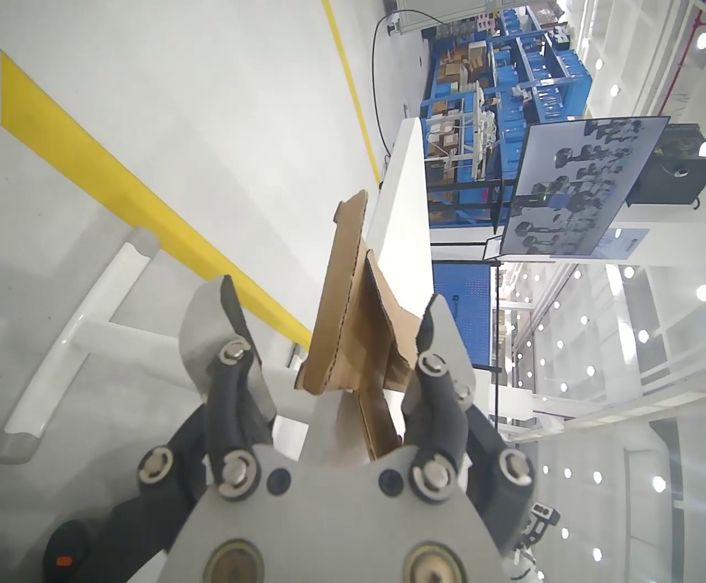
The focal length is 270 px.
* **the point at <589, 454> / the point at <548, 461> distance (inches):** 34.6
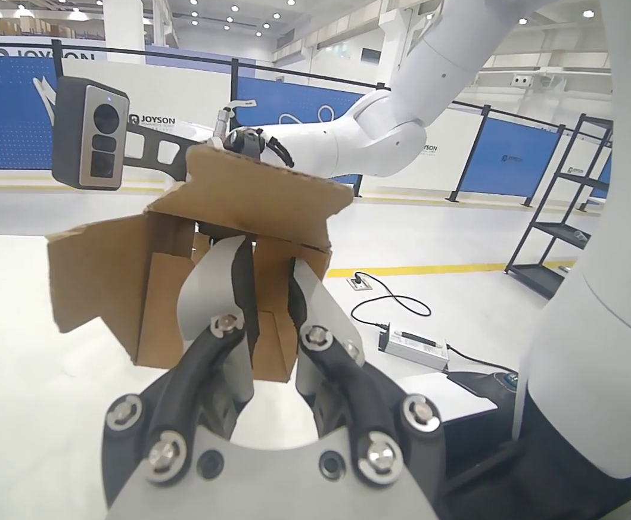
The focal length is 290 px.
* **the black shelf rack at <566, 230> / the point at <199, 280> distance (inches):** 106.2
